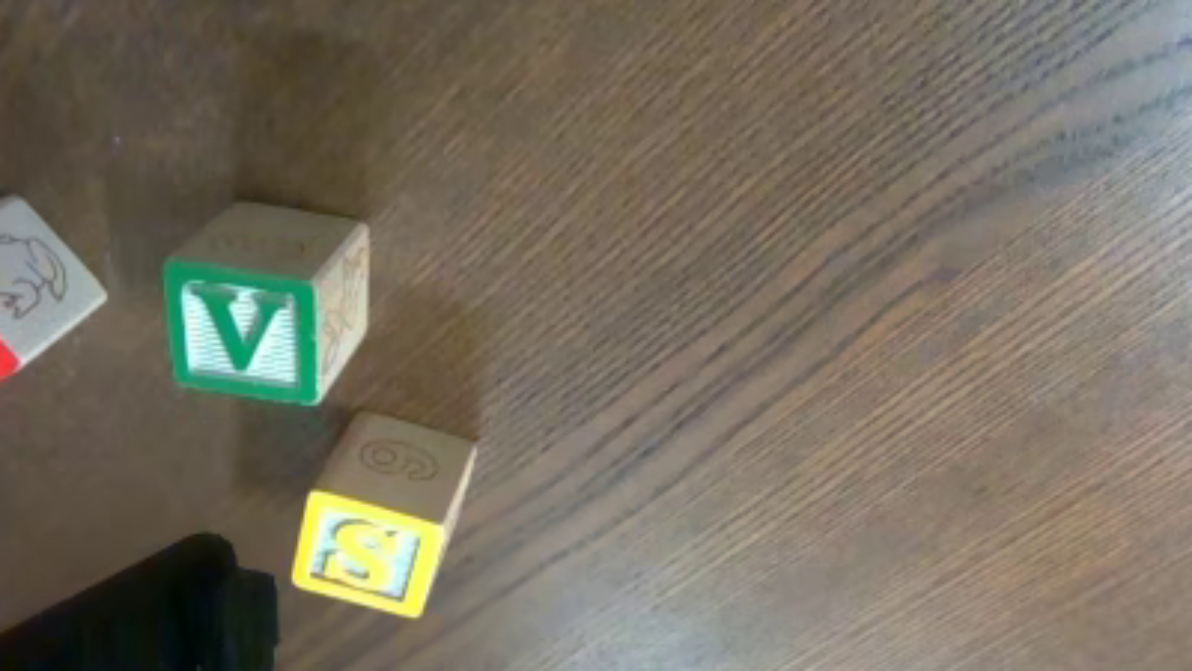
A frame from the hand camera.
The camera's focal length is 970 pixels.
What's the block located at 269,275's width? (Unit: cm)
Approx. 3.9 centimetres

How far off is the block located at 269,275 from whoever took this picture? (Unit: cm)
Approx. 18.8 centimetres

